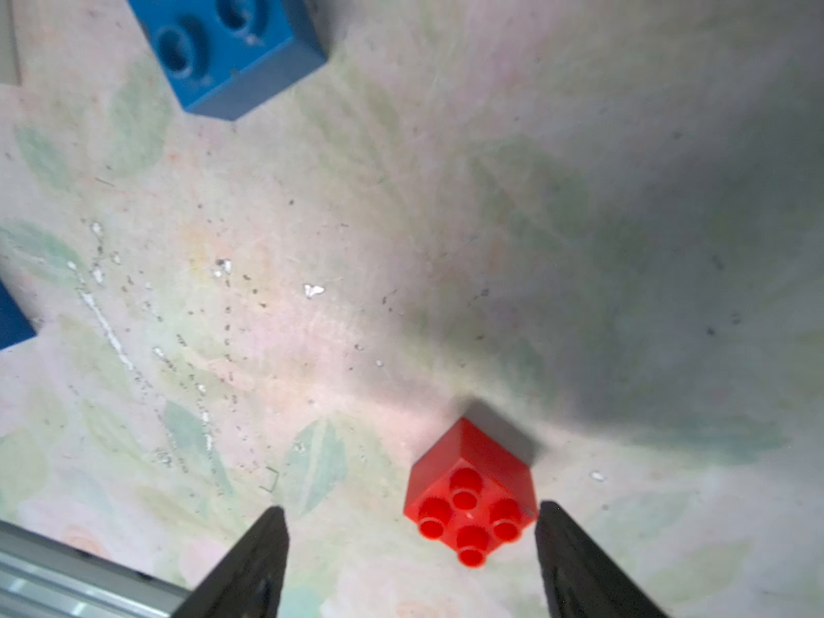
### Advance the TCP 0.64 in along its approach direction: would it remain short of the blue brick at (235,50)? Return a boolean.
true

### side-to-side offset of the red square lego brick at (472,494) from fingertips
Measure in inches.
0.9 in to the right or so.

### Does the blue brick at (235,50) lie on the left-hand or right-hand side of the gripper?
Easy: left.

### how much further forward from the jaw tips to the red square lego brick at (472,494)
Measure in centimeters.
1.1 cm.

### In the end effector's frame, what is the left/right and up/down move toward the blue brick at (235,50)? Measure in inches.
It's 1.4 in to the left and 4.0 in up.

